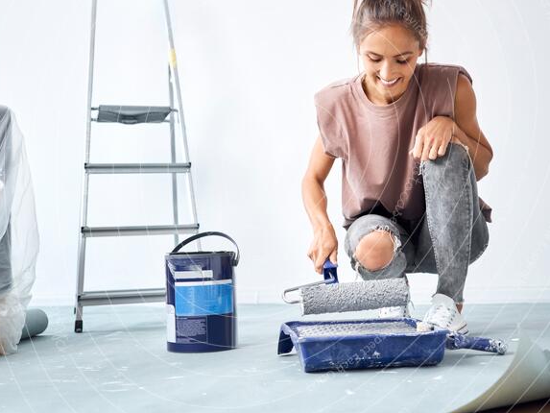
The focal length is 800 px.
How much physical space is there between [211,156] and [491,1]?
933 millimetres

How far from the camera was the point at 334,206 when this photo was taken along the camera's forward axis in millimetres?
2345

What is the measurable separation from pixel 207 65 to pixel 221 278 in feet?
3.97

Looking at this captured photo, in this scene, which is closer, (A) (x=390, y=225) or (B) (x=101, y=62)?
(A) (x=390, y=225)

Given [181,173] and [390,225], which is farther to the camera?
[181,173]

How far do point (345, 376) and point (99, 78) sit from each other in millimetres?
1626

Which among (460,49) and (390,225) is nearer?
(390,225)

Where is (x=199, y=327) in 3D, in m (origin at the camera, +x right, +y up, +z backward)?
(-0.13, -0.20, -1.32)

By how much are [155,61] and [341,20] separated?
1.87 feet

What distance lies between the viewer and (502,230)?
2.28 m

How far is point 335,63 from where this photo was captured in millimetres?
2342

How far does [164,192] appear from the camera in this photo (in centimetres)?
239

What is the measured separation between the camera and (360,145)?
1461 millimetres

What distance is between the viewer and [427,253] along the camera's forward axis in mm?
1451

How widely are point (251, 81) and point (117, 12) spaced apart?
0.45m

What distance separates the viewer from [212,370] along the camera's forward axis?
1139 millimetres

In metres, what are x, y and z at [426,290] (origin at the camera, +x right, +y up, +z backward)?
(0.44, -0.24, -2.29)

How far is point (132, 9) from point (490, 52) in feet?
3.50

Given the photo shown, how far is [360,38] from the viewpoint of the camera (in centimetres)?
132

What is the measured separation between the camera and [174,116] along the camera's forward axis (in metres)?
2.32

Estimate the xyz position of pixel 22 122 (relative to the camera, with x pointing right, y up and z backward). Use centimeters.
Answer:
(-77, 26, -244)
